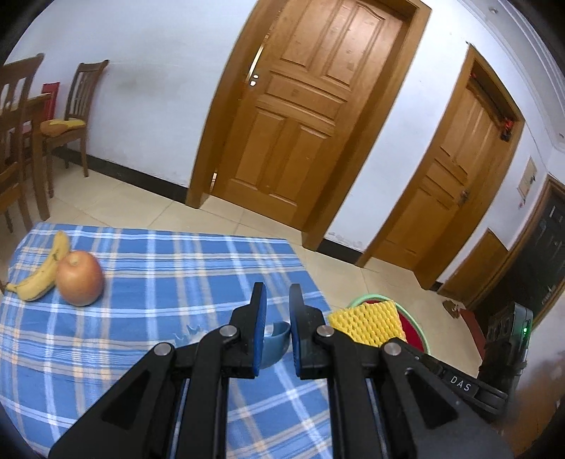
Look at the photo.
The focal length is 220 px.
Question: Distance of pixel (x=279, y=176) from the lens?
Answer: Depth: 1.520 meters.

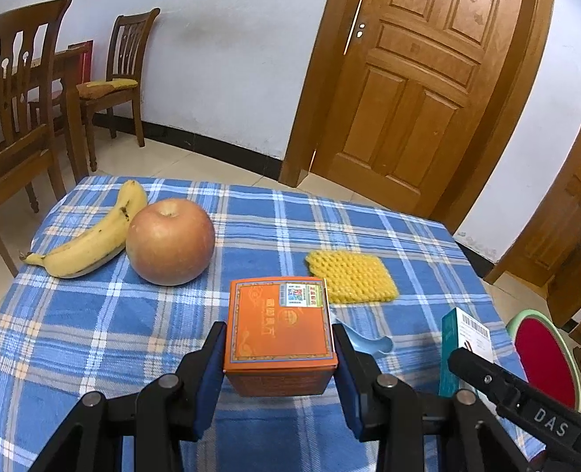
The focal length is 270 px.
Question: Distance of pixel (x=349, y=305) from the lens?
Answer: Depth: 0.237 meters.

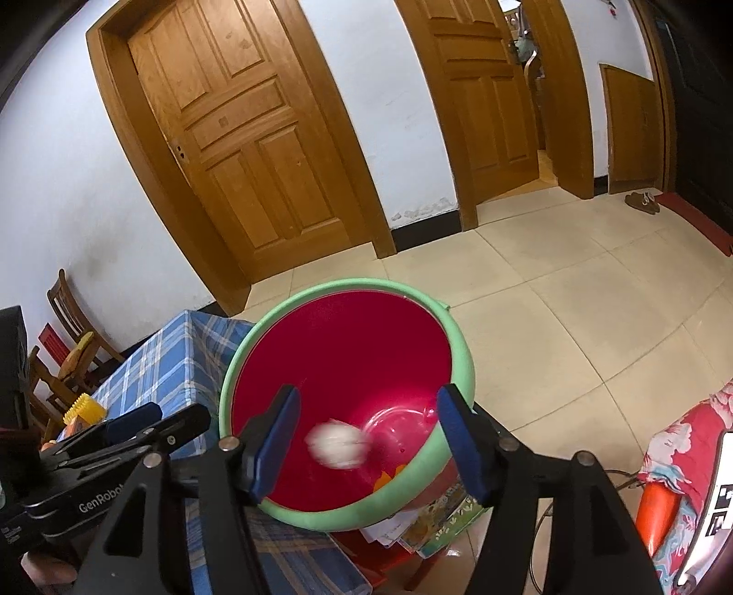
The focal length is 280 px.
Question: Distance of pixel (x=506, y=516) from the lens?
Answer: Depth: 0.051 meters.

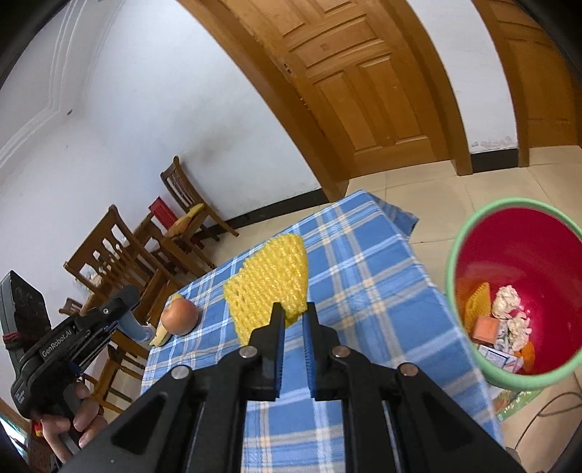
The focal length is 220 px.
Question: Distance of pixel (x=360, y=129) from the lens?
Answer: Depth: 1.232 meters.

